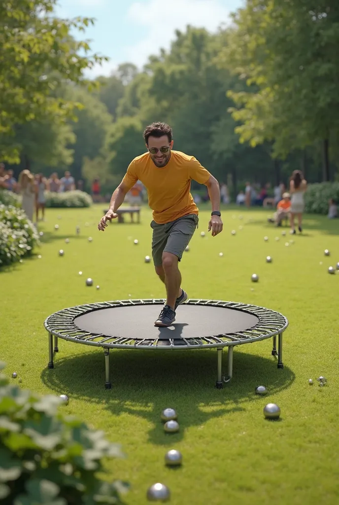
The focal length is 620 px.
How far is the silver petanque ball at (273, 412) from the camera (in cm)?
475.4
